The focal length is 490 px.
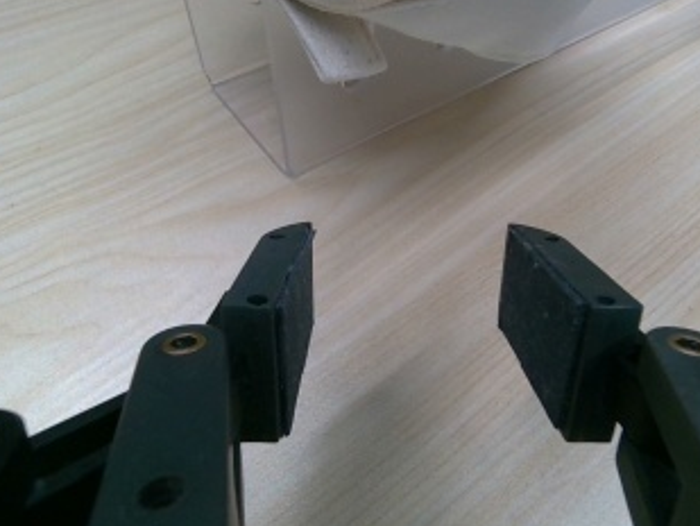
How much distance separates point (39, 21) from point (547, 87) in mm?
241

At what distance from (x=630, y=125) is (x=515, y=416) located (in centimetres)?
14.2

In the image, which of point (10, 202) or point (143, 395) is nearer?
point (143, 395)

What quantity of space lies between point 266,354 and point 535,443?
0.290ft

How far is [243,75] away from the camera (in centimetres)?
22.1

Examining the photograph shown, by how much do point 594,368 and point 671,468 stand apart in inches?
0.66

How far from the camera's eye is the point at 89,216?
0.175 meters

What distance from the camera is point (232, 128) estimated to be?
0.661ft

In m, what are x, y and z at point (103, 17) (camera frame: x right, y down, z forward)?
(-0.120, -0.120, 0.246)

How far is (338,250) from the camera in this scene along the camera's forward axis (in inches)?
6.56

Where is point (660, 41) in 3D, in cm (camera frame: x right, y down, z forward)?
(15.6, -11.1, 23.7)

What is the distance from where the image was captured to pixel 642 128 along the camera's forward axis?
0.661ft

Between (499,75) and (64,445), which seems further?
(499,75)

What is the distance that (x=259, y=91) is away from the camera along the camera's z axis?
8.48 inches

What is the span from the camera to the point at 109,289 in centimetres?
15.9

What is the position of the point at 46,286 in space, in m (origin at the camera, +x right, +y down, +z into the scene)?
(-0.095, 0.008, 0.159)

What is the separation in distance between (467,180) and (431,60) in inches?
1.99

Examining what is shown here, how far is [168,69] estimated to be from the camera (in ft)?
0.731

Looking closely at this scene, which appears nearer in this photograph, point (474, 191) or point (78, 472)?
point (78, 472)

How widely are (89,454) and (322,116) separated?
0.440ft

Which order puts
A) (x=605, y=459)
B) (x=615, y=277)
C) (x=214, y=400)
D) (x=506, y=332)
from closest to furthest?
(x=214, y=400)
(x=506, y=332)
(x=605, y=459)
(x=615, y=277)

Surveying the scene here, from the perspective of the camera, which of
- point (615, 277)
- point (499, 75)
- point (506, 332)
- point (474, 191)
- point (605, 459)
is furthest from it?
point (499, 75)

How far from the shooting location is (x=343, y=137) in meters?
0.189
